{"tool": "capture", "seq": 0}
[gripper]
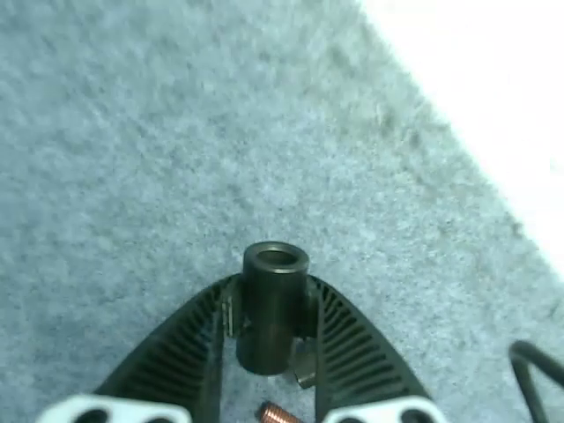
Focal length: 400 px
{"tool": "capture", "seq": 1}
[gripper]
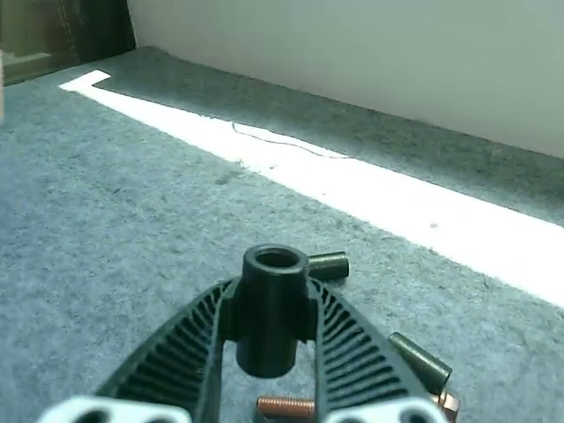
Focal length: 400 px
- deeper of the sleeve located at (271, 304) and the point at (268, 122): point at (268, 122)
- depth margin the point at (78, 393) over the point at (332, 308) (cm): 10
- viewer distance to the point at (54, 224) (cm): 32
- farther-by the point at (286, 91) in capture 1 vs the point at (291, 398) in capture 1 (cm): 34
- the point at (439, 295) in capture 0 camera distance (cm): 17
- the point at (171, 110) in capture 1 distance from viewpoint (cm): 50
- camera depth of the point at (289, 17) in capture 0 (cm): 15
